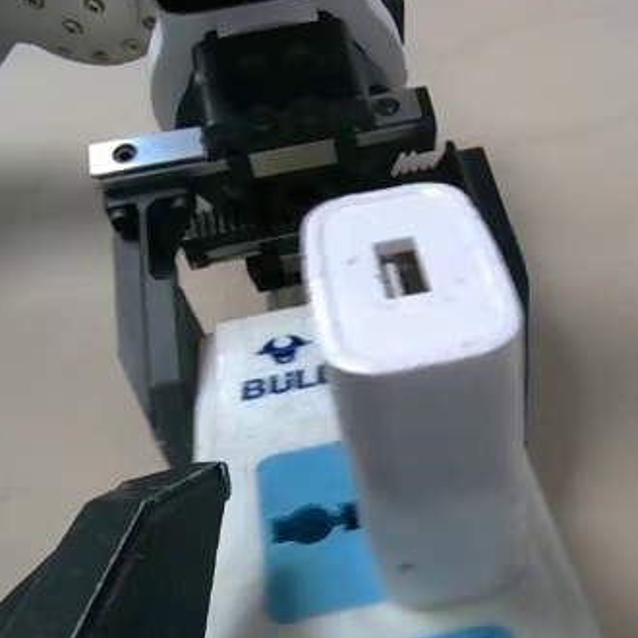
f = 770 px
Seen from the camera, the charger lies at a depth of 3 inches.
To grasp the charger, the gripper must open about 1 inch.
